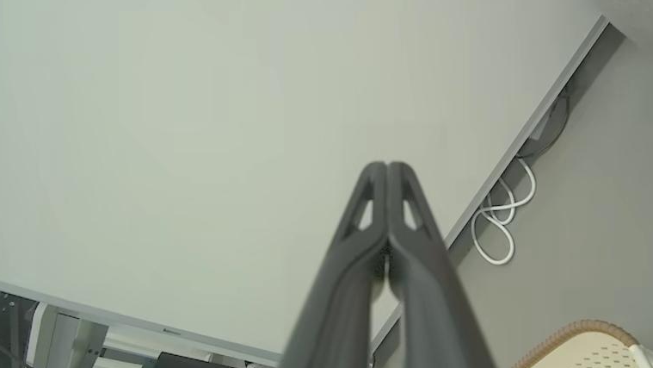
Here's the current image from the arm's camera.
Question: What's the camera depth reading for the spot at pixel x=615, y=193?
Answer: 56.2cm

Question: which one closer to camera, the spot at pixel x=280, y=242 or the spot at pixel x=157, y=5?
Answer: The spot at pixel x=157, y=5

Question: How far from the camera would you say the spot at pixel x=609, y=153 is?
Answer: 59.2cm

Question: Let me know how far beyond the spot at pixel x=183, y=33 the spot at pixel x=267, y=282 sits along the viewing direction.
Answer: 25.0cm

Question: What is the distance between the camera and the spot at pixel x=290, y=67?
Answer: 63.9cm

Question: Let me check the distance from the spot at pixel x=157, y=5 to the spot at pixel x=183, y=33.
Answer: 4.7cm

